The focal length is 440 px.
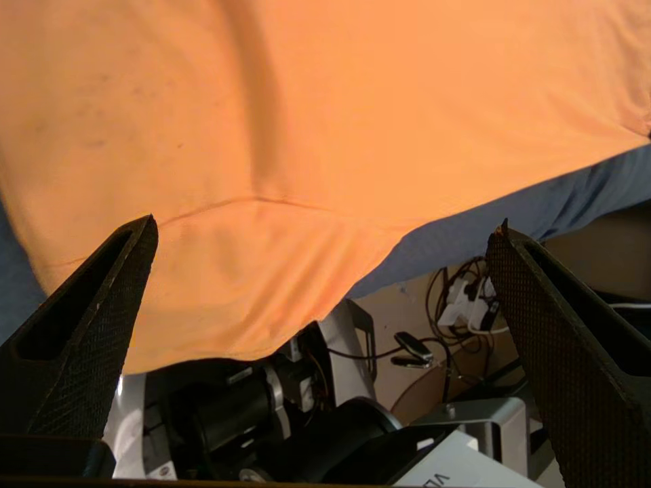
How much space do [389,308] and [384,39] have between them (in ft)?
3.16

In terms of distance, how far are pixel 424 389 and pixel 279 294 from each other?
116.9 cm

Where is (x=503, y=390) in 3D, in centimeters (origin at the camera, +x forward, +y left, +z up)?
(50.2, -19.4, -16.1)

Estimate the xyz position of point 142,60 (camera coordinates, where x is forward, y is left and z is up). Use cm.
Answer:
(14.7, 6.3, 6.3)

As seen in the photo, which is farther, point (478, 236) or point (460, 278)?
point (460, 278)

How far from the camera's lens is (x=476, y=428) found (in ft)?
1.52

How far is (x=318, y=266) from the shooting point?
0.775ft

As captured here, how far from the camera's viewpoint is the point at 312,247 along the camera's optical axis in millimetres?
227

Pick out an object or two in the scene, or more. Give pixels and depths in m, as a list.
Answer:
- shirt [288,136]: 0.198 m

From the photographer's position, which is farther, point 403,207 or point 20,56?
point 403,207

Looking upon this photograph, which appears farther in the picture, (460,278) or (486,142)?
(460,278)

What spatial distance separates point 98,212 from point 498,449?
471 millimetres

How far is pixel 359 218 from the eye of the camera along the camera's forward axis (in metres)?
0.24

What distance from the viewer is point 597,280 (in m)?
1.29

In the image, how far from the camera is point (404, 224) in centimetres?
26.6

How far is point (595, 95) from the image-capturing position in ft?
1.28

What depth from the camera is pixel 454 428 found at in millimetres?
459

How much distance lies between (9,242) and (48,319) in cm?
7.4
